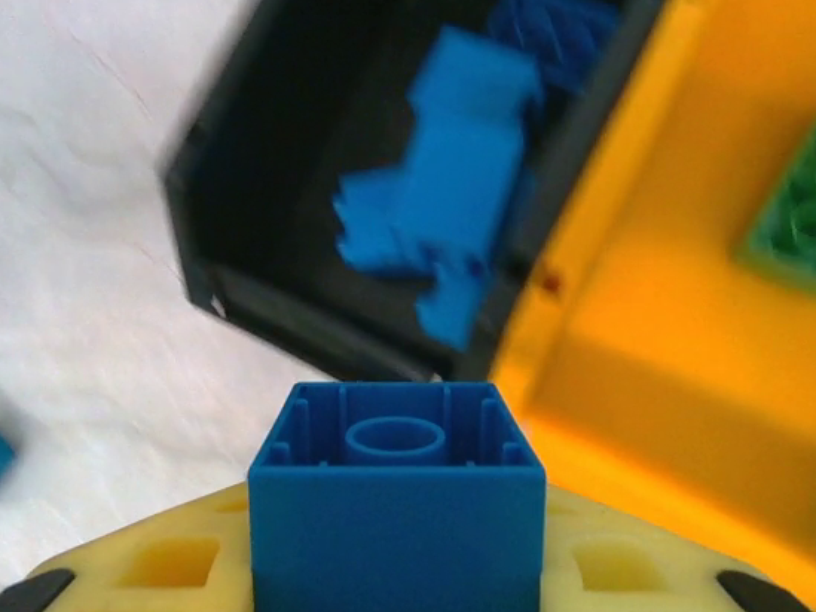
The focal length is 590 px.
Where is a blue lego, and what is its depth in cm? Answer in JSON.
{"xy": [397, 495], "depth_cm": 6.0}
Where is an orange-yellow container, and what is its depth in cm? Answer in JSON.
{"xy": [687, 391], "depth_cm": 20.6}
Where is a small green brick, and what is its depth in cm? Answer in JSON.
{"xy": [806, 239], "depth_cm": 19.0}
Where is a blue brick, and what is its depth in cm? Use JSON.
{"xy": [538, 20], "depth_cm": 21.8}
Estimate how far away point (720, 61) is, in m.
0.207
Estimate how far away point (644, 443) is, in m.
0.206
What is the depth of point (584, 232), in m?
0.149
